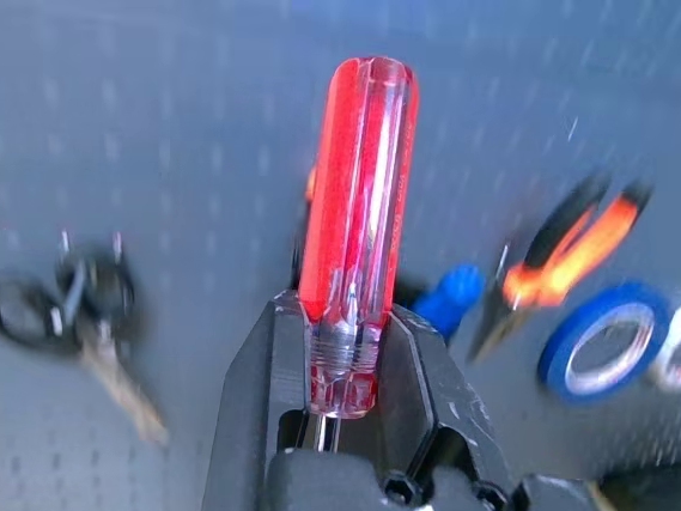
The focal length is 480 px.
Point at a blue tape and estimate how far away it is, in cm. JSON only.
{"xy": [554, 370], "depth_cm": 37.6}
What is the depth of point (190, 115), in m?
0.223
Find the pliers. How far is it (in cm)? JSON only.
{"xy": [576, 251], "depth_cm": 29.1}
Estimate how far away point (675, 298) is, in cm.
37.5
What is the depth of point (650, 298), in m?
0.359
